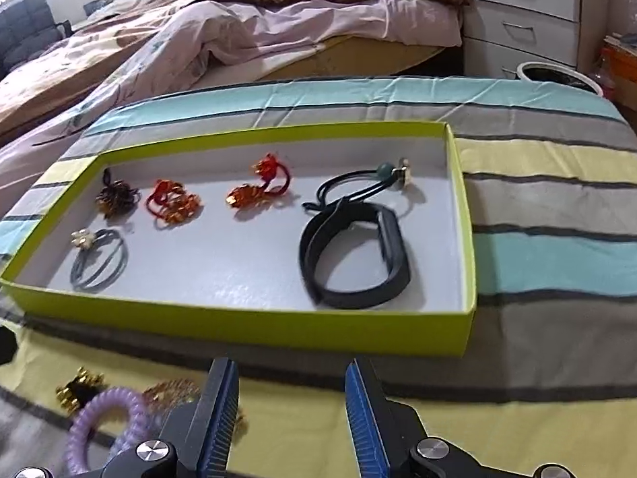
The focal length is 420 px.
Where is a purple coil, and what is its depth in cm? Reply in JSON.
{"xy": [121, 397], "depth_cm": 17.9}
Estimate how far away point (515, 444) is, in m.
0.138
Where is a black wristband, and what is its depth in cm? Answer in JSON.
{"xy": [342, 214], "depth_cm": 22.6}
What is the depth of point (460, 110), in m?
0.307
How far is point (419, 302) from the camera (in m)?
0.193
